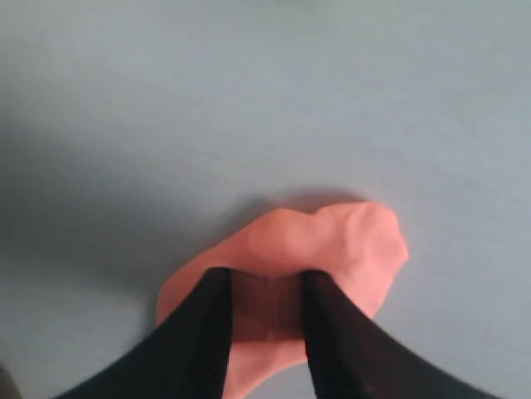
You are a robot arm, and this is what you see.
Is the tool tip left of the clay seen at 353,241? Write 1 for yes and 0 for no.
1
